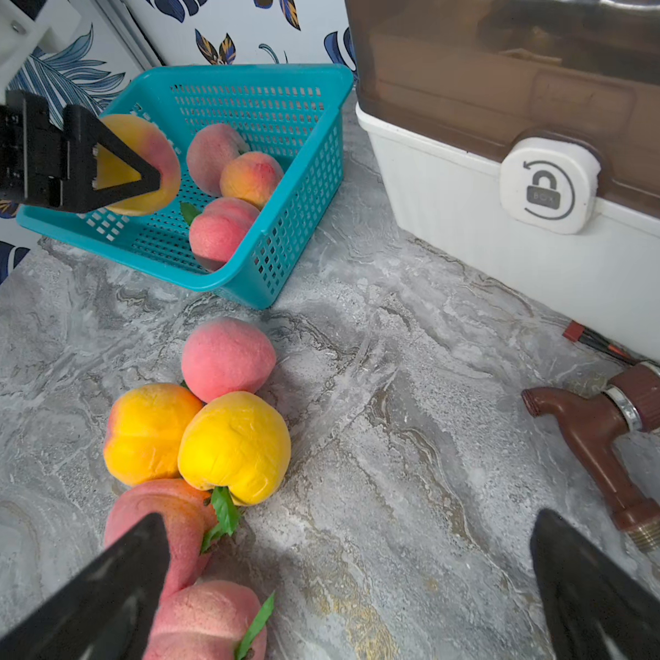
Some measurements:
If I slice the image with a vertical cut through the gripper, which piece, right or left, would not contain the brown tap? left
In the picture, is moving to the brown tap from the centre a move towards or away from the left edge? away from
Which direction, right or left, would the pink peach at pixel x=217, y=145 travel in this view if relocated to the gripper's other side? right
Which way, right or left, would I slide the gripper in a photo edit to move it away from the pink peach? right
